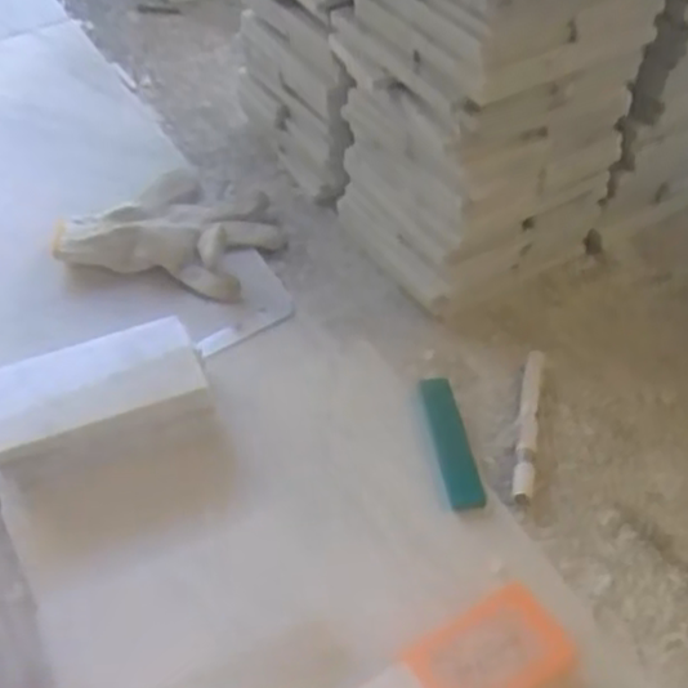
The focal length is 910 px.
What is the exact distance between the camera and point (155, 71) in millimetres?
1027

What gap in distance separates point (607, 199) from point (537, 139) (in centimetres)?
12.5

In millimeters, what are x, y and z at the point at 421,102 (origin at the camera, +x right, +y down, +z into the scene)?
(55, -167, 673)

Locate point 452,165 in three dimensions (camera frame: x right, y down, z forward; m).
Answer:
(0.078, -0.125, 0.676)

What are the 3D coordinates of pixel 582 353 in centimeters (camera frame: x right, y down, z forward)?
(18.8, 1.0, 72.0)

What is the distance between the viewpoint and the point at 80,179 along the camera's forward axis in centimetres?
88.2

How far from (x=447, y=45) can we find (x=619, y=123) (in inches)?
6.58

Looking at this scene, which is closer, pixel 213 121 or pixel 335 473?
pixel 335 473

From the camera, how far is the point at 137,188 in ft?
2.840

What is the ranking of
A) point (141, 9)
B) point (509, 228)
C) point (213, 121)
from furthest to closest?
point (141, 9)
point (213, 121)
point (509, 228)

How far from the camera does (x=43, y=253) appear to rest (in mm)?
816

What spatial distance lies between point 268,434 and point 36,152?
0.433 meters

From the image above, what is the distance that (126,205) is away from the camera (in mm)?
838

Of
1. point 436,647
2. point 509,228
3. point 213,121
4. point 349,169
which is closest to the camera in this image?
point 436,647

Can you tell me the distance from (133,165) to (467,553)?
51.6 centimetres

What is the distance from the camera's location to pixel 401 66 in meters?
0.684

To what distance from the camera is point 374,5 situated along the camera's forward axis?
27.36 inches

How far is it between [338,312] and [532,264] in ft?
0.557

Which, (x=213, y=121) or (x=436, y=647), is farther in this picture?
(x=213, y=121)

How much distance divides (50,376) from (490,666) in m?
0.357

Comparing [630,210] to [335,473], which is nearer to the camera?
[335,473]

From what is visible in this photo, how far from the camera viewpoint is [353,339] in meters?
0.738

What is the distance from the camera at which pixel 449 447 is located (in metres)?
0.639
